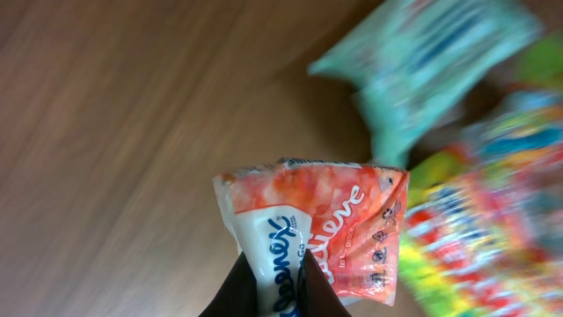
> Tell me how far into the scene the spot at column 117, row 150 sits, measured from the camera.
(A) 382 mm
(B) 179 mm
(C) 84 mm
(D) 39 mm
(B)
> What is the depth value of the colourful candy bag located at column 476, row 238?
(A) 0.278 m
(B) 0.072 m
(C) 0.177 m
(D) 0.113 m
(C)
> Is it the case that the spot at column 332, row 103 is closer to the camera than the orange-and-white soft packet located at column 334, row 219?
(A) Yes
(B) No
(B)
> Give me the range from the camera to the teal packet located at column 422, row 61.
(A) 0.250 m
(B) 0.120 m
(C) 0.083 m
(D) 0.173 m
(D)
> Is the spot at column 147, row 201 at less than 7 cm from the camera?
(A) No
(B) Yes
(A)
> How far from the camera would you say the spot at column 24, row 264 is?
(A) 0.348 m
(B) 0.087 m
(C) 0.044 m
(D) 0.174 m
(D)
